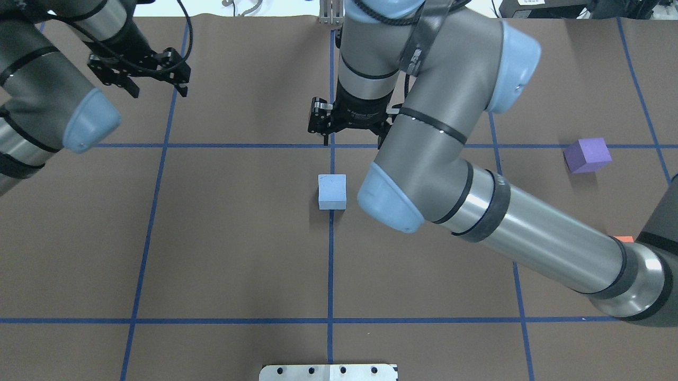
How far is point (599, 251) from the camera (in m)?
0.41
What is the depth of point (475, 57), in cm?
33.8
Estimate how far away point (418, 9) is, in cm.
33.9
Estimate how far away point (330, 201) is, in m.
0.80
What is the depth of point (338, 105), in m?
0.51
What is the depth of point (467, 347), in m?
0.74
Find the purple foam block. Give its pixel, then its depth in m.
(585, 154), 0.835 m
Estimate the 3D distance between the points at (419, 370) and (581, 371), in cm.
32.2
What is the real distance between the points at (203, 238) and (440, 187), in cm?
61.6
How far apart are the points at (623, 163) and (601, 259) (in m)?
0.65
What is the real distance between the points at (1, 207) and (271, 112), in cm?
63.7
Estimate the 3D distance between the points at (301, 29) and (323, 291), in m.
0.70
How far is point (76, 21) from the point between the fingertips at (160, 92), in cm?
21.3
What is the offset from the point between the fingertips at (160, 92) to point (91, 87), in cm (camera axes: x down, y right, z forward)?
5.4, 2.6, -22.7
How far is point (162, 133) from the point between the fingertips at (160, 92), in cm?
24.5
